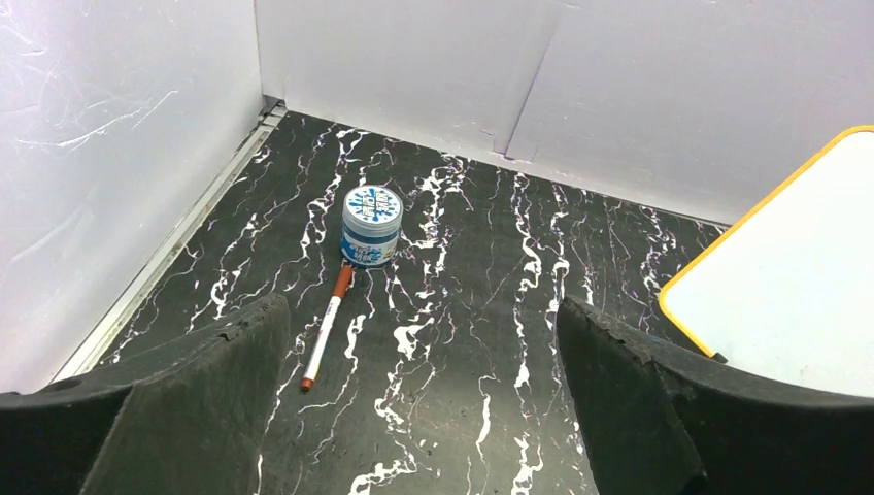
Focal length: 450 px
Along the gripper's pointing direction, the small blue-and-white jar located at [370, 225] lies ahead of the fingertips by 23.5 centimetres.
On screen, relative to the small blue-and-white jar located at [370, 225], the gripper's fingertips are lower.
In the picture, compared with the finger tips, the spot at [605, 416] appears lower.
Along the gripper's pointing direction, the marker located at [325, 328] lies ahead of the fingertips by 14.1 centimetres.
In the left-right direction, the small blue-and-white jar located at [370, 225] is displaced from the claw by 5.8 centimetres left.
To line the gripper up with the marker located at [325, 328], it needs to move 10.0 centimetres left.
